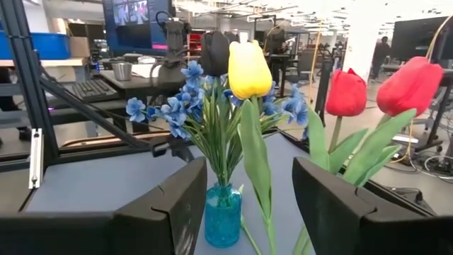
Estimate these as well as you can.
How far is the upright yellow tulip beyond where the jaws currently end, along the gripper axis?
[1] 17.1 cm
[2] 9.5 cm
[3] 5.2 cm
[4] 2.9 cm
-> 2
Compute the up-down displacement of the upright yellow tulip from the gripper's pointing axis in the gripper frame.
[1] 3.7 cm down
[2] 3.7 cm up
-> 2
